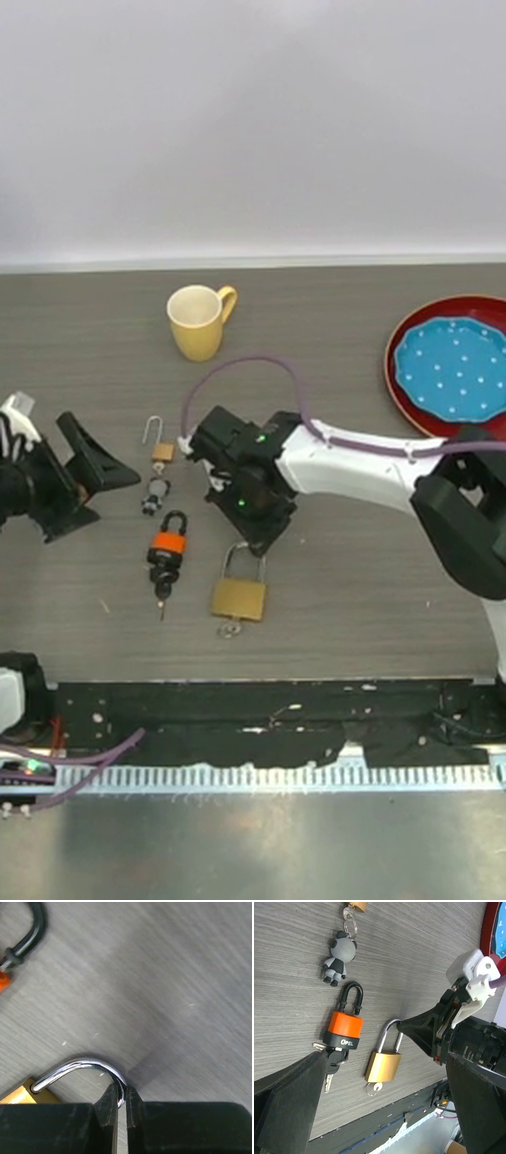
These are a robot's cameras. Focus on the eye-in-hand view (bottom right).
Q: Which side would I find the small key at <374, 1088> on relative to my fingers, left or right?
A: left
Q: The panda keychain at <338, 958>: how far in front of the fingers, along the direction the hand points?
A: 12.1 cm
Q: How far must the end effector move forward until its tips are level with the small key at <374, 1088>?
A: 7.2 cm
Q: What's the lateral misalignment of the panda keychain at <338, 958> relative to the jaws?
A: 5.2 cm to the left
